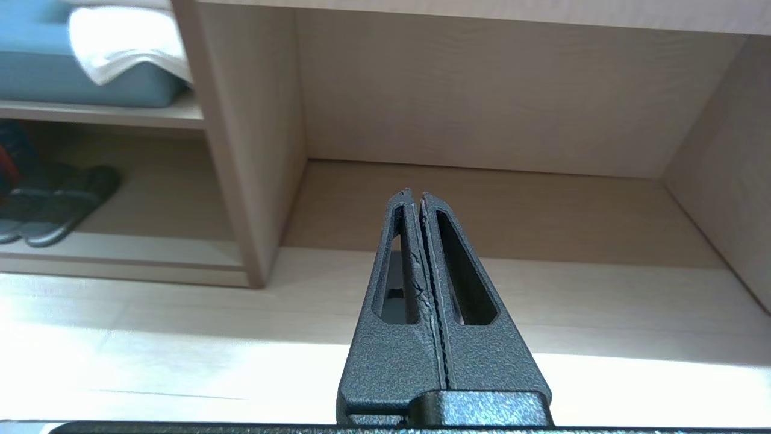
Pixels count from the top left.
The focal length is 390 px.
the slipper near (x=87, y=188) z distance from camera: 37.7 in
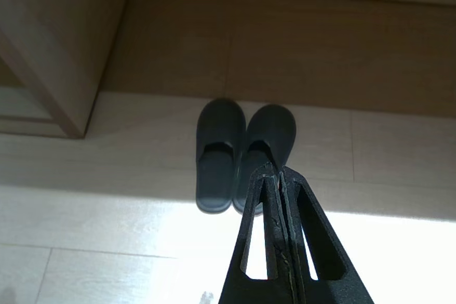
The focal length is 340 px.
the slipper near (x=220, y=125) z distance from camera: 28.8 in
